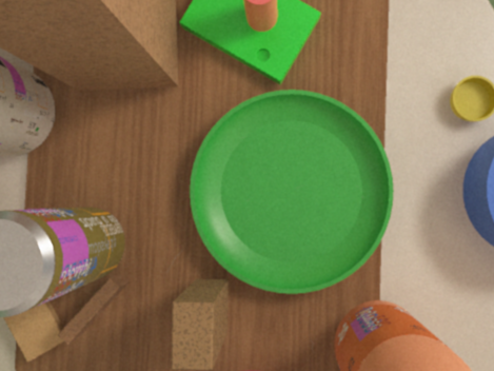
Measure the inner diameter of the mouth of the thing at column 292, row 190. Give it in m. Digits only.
0.139
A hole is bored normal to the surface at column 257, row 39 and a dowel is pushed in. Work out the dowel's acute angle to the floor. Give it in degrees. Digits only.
90
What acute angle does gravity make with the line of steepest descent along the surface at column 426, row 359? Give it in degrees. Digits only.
30
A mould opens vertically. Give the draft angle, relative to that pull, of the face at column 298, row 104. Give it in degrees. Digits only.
53
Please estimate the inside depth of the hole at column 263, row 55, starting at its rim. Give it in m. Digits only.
0.004
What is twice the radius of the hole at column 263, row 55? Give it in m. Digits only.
0.010
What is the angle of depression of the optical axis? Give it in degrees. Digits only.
86
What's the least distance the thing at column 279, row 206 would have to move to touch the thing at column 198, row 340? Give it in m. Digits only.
0.007
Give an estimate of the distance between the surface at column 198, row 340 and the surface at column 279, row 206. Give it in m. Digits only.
0.126
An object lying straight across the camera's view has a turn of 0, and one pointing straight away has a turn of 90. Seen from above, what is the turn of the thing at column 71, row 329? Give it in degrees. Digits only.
48
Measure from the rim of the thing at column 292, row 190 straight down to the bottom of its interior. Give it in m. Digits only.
0.015
